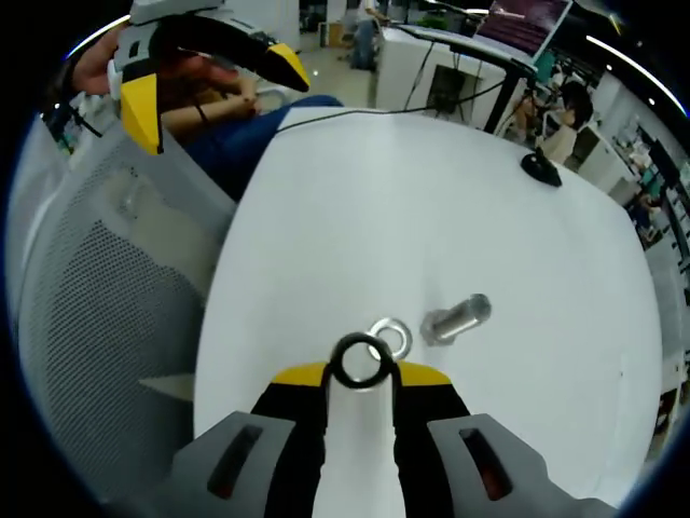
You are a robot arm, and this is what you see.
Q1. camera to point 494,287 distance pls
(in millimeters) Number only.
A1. 195

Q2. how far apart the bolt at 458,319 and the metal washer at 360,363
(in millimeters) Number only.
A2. 80

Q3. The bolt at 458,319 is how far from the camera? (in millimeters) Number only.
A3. 129

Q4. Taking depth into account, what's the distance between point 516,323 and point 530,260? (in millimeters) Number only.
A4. 86

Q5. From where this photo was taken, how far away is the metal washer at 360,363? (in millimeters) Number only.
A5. 163

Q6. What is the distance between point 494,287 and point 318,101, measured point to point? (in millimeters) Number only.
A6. 589

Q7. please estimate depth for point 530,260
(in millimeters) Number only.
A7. 212

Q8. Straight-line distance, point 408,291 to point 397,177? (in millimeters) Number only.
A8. 141

